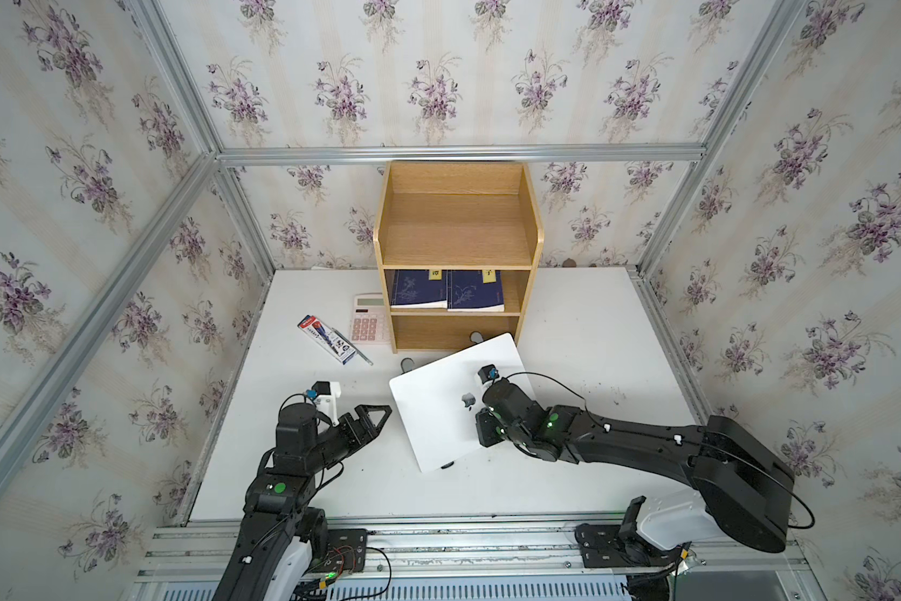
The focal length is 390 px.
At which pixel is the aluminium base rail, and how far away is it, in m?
(413, 565), 0.733 m
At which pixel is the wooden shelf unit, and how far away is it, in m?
(459, 244), 0.835 m
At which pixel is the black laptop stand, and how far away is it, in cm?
(407, 364), 87.0 cm
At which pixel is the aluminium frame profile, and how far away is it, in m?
(216, 158), 0.941 m
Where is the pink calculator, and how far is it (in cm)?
(369, 325), 106.7 cm
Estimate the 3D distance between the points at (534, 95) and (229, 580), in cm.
103.0
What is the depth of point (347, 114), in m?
0.920
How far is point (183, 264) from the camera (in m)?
0.873
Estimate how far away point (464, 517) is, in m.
0.806
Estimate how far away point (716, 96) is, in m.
0.893
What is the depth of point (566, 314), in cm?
111.7
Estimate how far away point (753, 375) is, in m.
0.873
